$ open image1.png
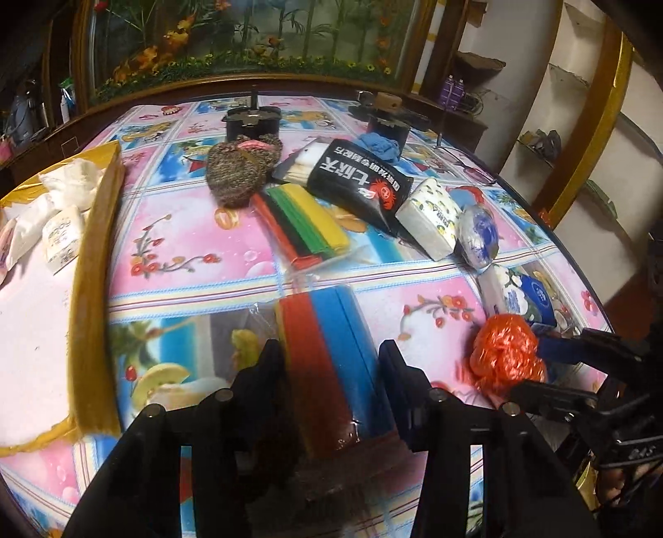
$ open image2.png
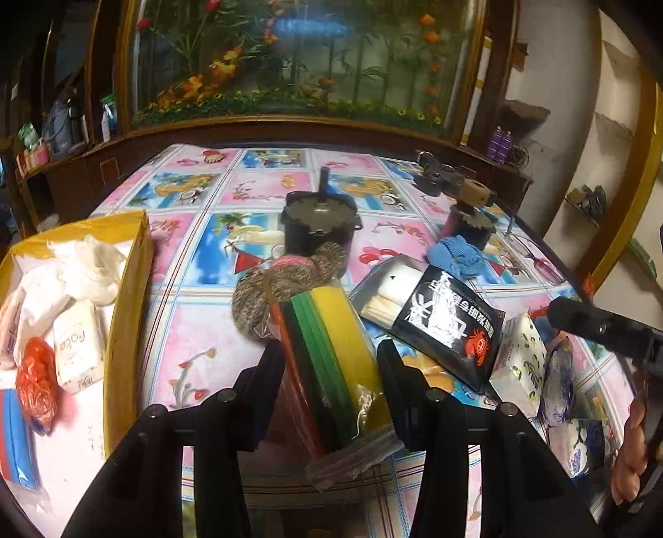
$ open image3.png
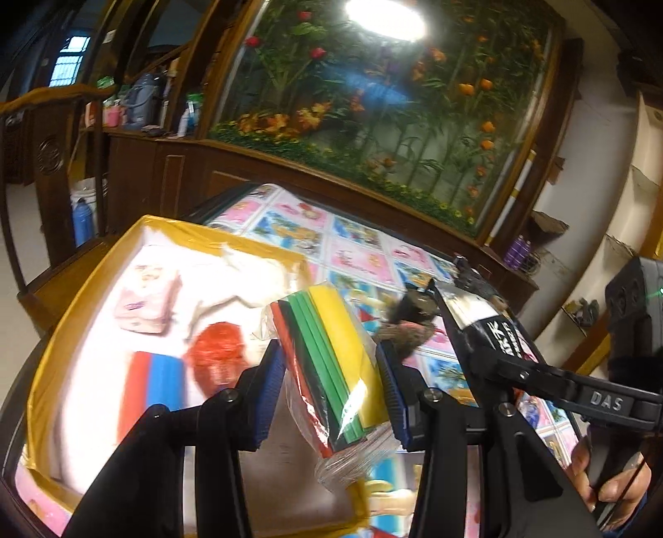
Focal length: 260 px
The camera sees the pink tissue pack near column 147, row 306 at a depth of 17.8 centimetres.
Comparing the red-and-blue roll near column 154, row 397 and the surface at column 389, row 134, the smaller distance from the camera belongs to the red-and-blue roll near column 154, row 397.
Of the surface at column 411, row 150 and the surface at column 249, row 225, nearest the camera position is the surface at column 249, row 225.
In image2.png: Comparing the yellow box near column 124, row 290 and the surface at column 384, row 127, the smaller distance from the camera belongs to the yellow box near column 124, row 290.
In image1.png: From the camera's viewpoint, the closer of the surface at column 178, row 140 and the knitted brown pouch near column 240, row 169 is the knitted brown pouch near column 240, row 169.
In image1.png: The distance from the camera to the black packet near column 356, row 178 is 20.7 centimetres.
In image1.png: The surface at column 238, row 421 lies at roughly 6.8 centimetres from the camera.
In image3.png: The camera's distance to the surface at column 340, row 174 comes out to 132.3 centimetres.
